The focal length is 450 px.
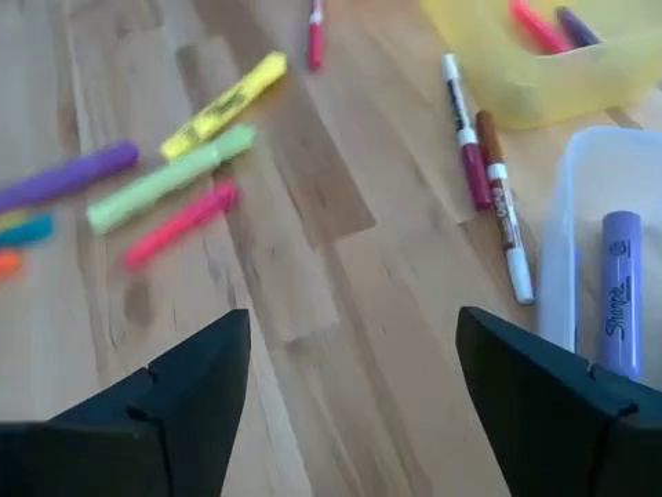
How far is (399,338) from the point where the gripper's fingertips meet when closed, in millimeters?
139

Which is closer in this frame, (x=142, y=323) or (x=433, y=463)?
(x=433, y=463)

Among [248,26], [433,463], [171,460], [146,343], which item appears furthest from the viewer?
[248,26]

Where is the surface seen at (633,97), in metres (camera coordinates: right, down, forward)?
(0.199, -0.100, 0.299)

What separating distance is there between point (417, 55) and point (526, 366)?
32.2 cm

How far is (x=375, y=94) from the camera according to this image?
0.332 m

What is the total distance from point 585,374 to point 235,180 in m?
0.264

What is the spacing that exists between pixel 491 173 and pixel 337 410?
168mm

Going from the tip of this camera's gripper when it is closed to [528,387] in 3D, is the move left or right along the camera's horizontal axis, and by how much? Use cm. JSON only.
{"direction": "right", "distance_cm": 2.6}

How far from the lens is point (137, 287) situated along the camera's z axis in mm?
269

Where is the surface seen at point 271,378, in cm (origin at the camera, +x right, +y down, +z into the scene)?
(-3.2, 6.9, 23.7)

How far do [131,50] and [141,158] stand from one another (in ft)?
0.422

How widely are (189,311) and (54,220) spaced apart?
0.127 metres

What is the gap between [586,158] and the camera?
0.228m

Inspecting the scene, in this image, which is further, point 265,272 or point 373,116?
point 373,116

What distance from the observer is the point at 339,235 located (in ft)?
0.906

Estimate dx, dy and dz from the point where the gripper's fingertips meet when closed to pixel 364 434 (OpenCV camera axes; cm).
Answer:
(0.9, 7.3, 11.1)

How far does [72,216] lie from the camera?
0.983 feet

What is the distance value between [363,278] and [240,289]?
7.2 cm

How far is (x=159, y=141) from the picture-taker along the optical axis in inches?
12.87

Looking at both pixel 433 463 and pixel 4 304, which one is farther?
pixel 4 304

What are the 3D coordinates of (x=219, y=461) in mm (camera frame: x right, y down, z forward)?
(-21, 39, 82)

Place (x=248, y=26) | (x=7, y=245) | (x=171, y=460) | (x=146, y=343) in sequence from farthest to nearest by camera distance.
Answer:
(x=248, y=26) → (x=7, y=245) → (x=146, y=343) → (x=171, y=460)

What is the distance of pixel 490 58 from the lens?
280 millimetres

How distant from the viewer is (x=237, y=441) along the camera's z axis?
22.3 cm

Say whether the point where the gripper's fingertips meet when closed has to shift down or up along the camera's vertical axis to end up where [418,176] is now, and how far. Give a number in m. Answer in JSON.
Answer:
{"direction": "up", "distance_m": 0.066}

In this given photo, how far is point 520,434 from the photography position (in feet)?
0.262
